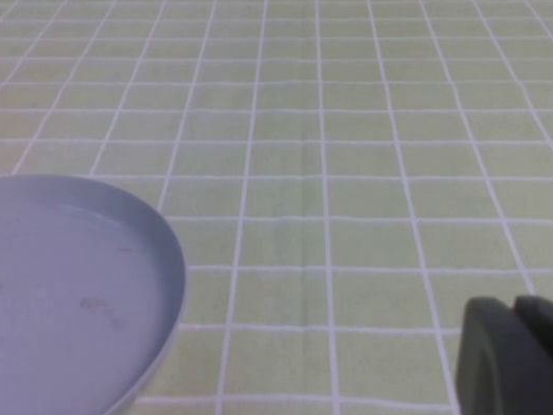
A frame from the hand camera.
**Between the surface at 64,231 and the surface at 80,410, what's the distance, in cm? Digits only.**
12.0

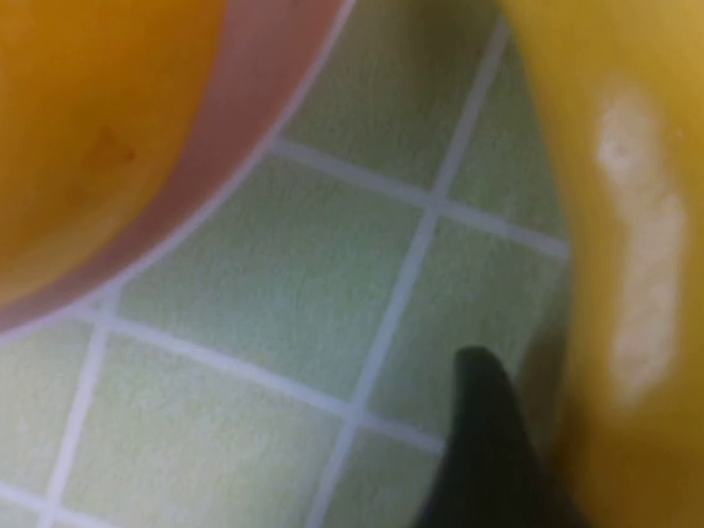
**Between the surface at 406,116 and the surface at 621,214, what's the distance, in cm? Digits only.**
5.2

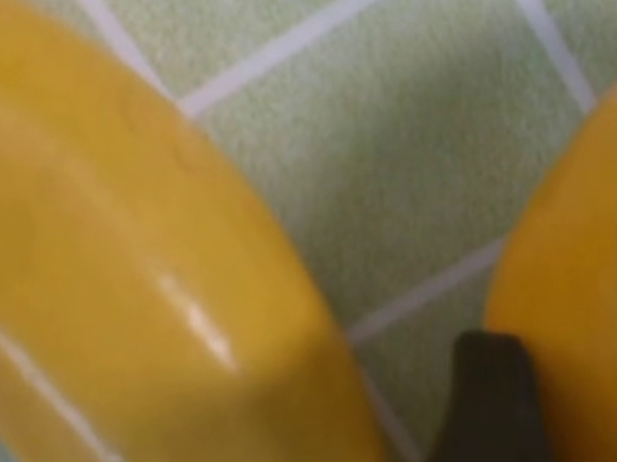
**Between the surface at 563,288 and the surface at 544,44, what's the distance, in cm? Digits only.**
4.3

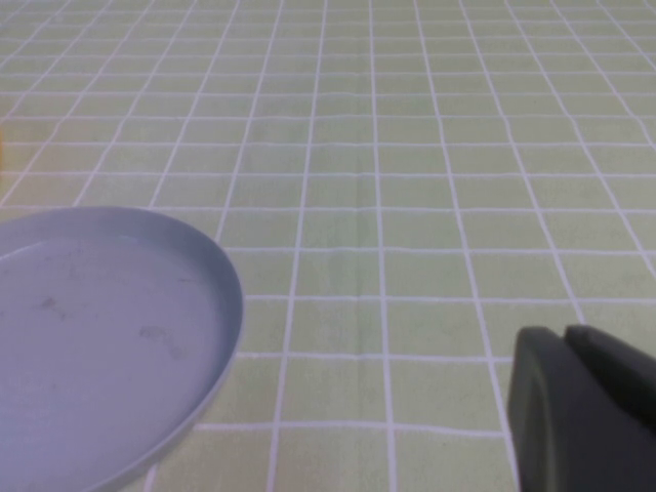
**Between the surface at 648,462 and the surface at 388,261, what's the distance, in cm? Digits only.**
28.2

